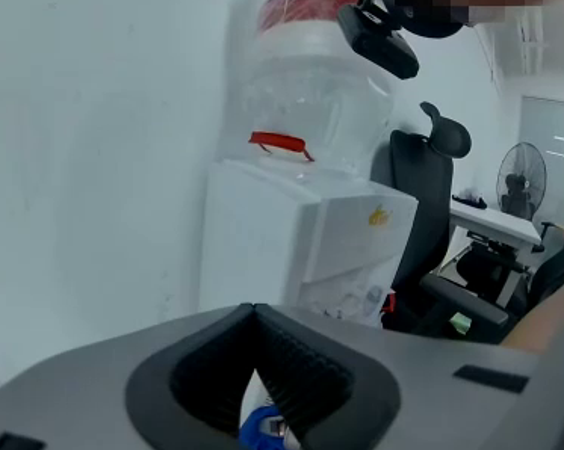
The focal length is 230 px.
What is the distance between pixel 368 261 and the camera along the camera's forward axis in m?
0.331

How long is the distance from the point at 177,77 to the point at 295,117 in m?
0.231

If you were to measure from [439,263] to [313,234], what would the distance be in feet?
3.401

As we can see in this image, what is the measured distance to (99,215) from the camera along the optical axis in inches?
12.65

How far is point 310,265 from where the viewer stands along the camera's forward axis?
0.825 feet

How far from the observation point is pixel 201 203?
1.392ft

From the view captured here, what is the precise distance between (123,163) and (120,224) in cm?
11.1

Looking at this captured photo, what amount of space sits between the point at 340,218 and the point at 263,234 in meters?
0.089

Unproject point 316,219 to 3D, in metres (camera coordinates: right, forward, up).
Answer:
(0.036, 0.234, 0.005)

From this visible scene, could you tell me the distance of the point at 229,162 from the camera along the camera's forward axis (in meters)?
0.392

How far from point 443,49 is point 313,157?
1226 millimetres

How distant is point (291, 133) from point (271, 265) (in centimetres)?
16.8

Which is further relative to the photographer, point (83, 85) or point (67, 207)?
point (67, 207)

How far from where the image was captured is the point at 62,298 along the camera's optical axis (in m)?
0.320

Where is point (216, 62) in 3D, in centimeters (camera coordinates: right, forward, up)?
(-11.3, 34.1, 29.7)

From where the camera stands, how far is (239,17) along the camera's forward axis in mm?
326

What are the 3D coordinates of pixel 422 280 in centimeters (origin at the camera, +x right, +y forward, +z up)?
(36.2, 55.4, -14.8)

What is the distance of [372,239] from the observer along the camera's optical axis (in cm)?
31.1

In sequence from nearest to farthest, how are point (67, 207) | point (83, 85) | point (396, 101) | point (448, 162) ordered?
point (83, 85) < point (67, 207) < point (396, 101) < point (448, 162)

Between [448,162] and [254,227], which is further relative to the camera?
[448,162]

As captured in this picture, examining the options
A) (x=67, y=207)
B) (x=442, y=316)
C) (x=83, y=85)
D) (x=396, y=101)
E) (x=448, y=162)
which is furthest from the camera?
(x=448, y=162)

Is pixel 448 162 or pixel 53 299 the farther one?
pixel 448 162

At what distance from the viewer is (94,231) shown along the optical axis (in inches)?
12.80
